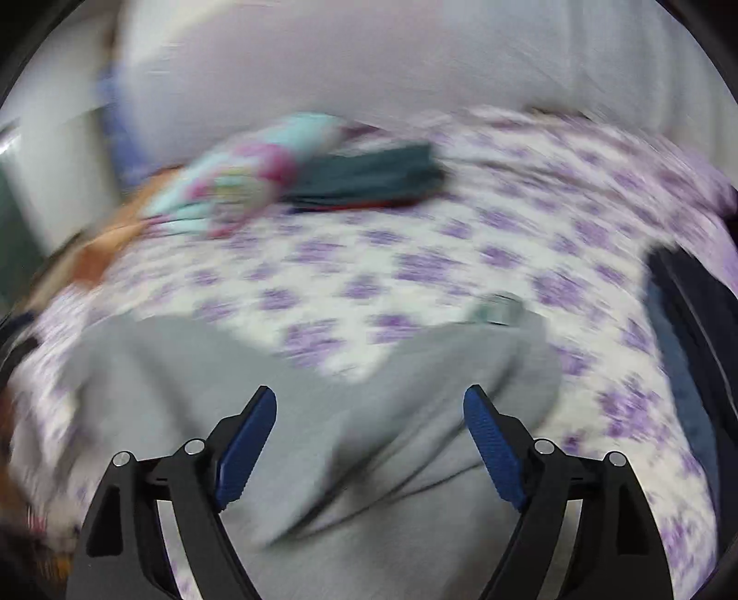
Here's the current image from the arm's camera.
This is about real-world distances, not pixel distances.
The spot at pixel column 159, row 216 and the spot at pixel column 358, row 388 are 68 cm apart.
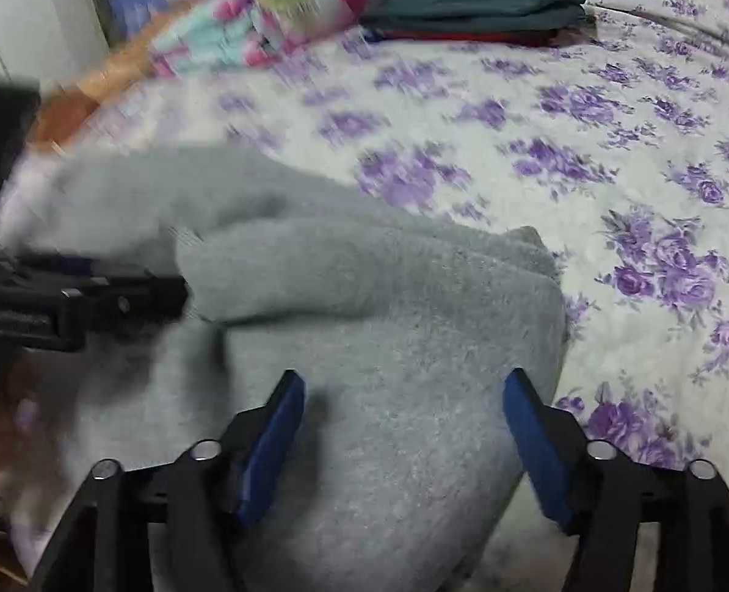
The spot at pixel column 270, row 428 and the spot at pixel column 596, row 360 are 12 cm apart.
